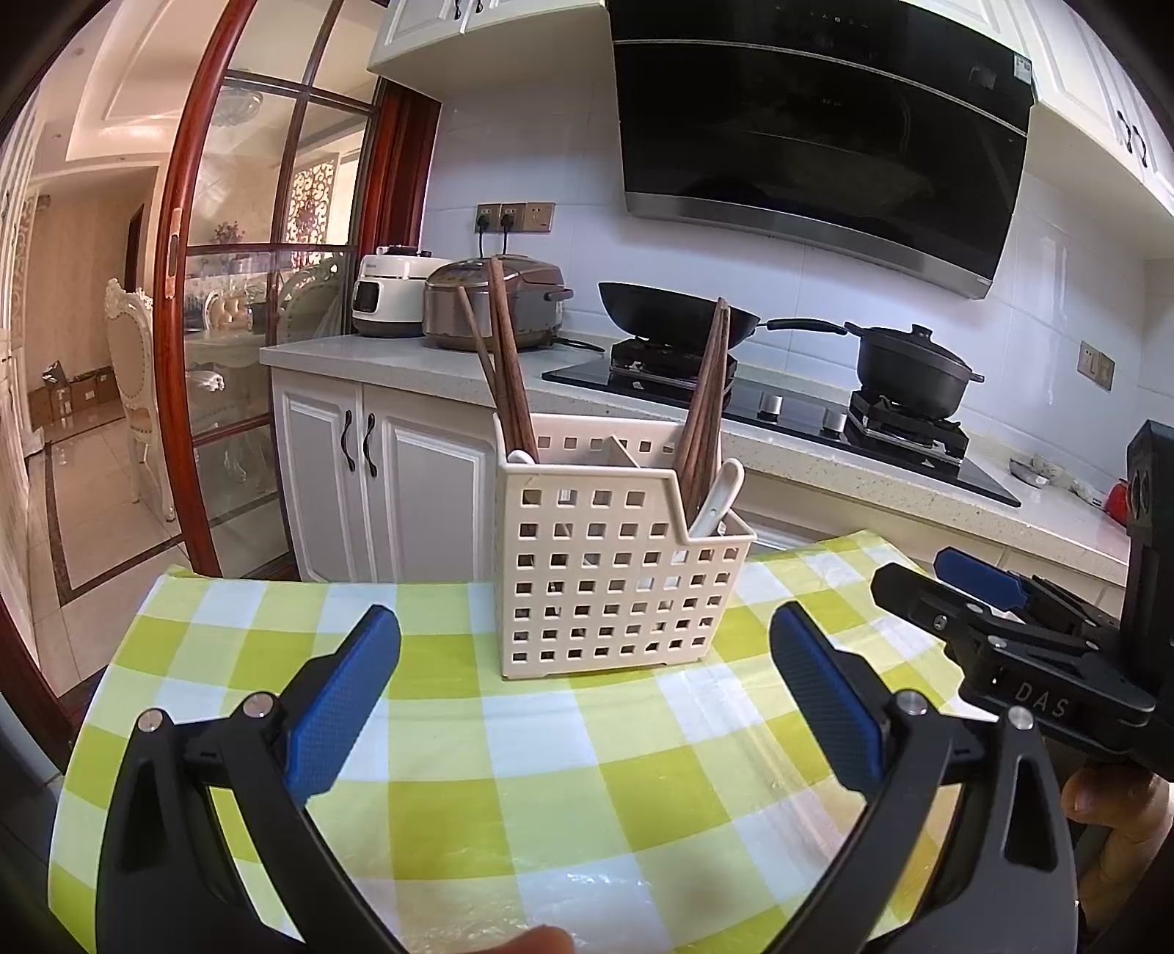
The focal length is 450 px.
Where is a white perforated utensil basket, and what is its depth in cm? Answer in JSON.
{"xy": [605, 581], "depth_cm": 24.1}
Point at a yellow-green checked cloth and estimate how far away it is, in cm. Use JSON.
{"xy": [646, 809], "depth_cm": 18.7}
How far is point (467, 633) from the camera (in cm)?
29.6
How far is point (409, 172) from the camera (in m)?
1.149
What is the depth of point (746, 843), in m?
0.165
